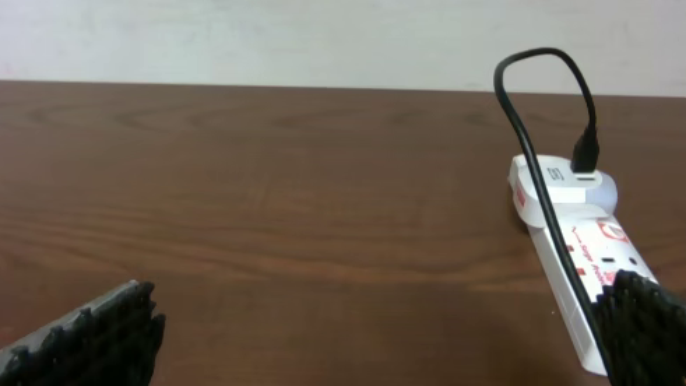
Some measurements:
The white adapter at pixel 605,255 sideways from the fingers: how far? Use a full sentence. With respect to the gripper tips, the lateral displacement of the white adapter at pixel 605,255 is 6in right.
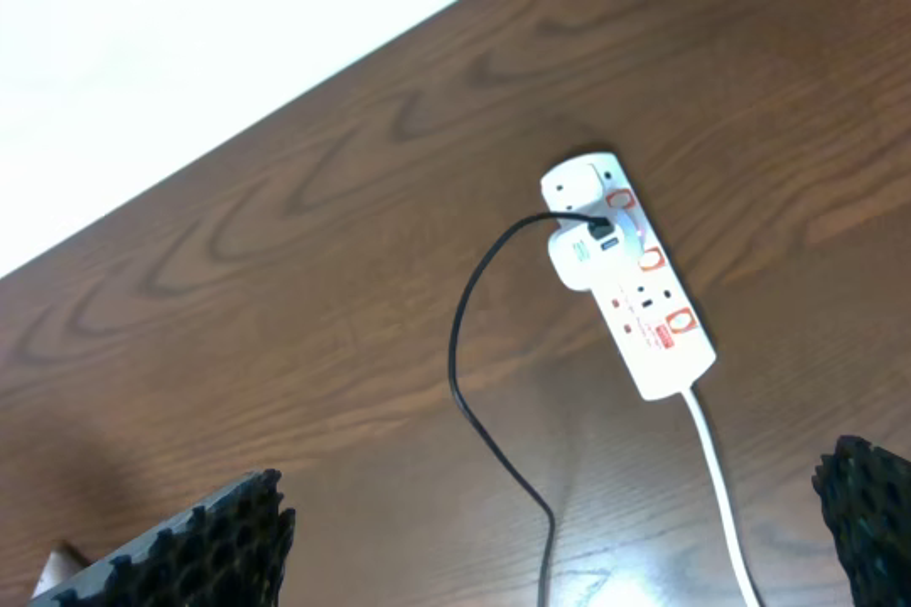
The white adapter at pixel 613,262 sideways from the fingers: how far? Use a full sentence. With respect to the gripper tips, the lateral displacement of the white adapter at pixel 613,262 is 2in right.
